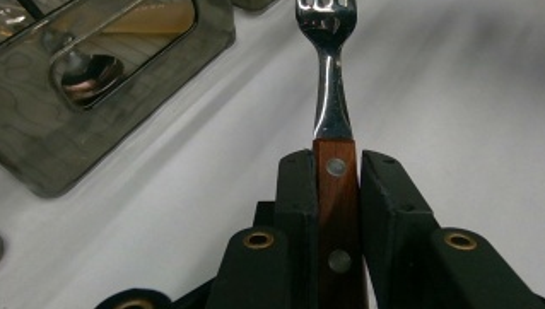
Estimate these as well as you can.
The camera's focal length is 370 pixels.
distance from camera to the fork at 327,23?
0.124 m
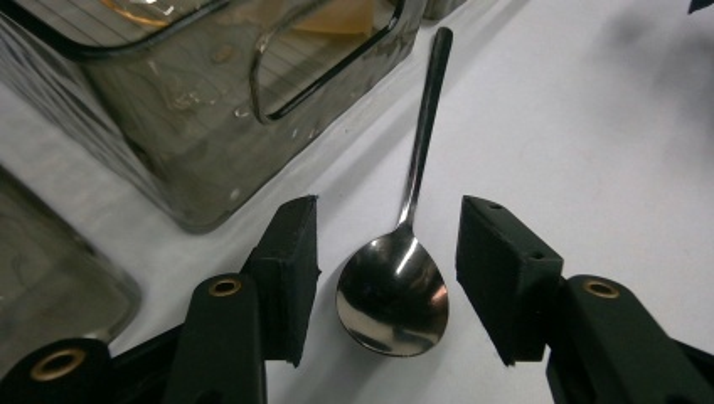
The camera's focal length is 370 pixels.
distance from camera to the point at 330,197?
0.145 m
